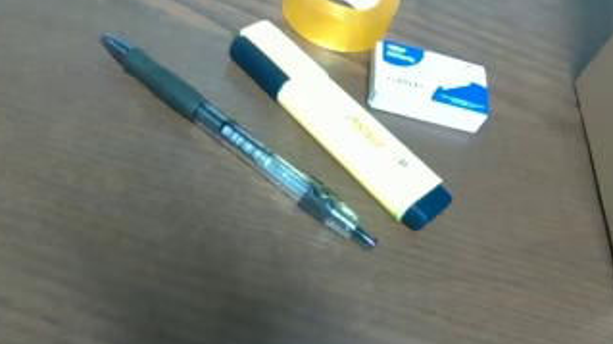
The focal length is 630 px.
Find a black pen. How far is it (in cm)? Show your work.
Pixel: (181, 97)
Edges: (103, 40), (375, 244)
Size in the image = sqrt((375 - 103)^2 + (244 - 40)^2) = 340 px
Physical size ≈ 14.4 cm
Distance from the camera = focal length * physical size / size in the image = 630 * 14.4 / 340 = 26.7 cm
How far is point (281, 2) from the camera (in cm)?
31.3
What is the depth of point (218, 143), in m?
0.26
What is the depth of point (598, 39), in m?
0.36
